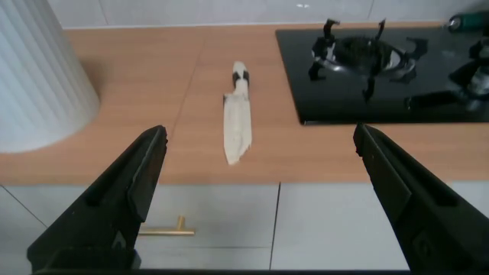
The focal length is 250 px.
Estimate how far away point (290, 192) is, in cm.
33.3
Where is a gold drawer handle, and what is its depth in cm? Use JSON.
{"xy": [157, 231], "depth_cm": 39.4}
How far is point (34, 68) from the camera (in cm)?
31.5
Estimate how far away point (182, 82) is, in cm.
46.2
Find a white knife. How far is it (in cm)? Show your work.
Pixel: (237, 99)
Edges: (224, 113), (250, 113)
Size in the image = 250 - 224 = 26 px
Real size ≈ 3.9 cm
Depth = focal length · real size / size in the image = 250 · 3.9 / 26 = 37.5 cm
